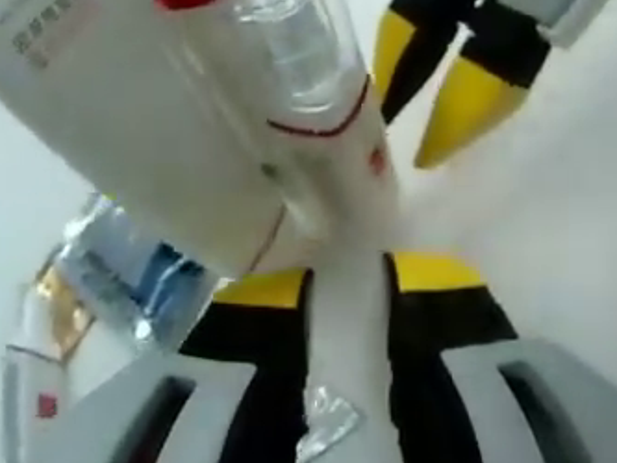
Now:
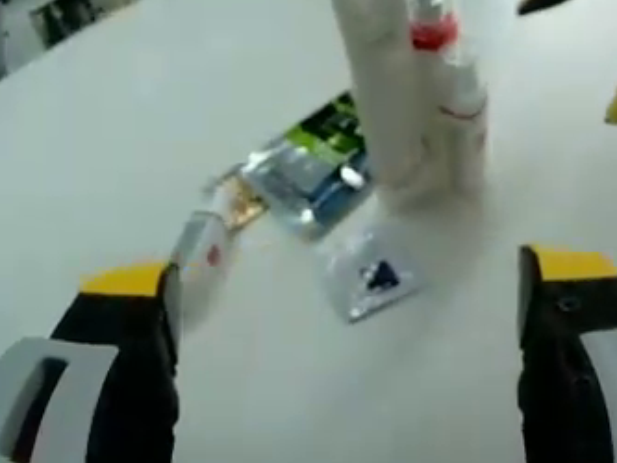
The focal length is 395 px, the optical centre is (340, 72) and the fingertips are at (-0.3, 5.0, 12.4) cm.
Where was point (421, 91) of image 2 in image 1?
[217, 95]
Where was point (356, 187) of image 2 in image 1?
[198, 265]
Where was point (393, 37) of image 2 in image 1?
[86, 0]
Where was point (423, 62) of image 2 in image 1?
[195, 37]
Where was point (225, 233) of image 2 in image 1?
[54, 367]
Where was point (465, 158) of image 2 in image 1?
[354, 193]
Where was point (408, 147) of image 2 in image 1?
[239, 190]
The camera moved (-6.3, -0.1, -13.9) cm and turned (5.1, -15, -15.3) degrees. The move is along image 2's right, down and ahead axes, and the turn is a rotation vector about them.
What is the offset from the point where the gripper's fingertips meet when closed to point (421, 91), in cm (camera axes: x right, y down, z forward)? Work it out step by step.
Same point in image 1: (217, 95)
Lens distortion: small
With the camera's turn undone = (217, 95) rotated by (-5.1, 15, 15.3) degrees = (316, 110)
Disparity in x = 316 − 421 = -105 px
Pixels from centre = 316 − 340 = -24 px
Depth = (focal length × move right − pixels from centre × move ahead) ÷ disparity = (395 × (-6.3) − (-24) × (-13.9)) ÷ (-105) = (-2488.5 − 333.6) ÷ (-105) = -2822.1 ÷ (-105) = 26.9 cm
Right of the camera = (x − centre x) × depth ÷ focal length = (421 − 340) × 26.9 ÷ 395 = 5.5 cm
Down from the camera = (y − centre y) × depth ÷ focal length = (91 − 72) × 26.9 ÷ 395 = 1.3 cm
Offset = (right, down, depth) − fingertips = (5.5, 1.3, 26.9) − (-0.3, 5.0, 12.4) = (5.8, -3.7, 14.5) cm
Would the fingertips close on that exact spot? no
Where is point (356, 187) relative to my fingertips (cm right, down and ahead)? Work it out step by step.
Same point in image 1: (198, 265)
Lens distortion: too large to triangulate
Depth by eye ≈ 31.7 cm
Right of the camera ≈ 1.3 cm
Down from the camera ≈ 9.5 cm
Offset = (right, down, depth) − fingertips = (1.3, 9.5, 31.7) − (-0.3, 5.0, 12.4) = (1.6, 4.5, 19.3) cm
Would the fingertips close on that exact spot? no
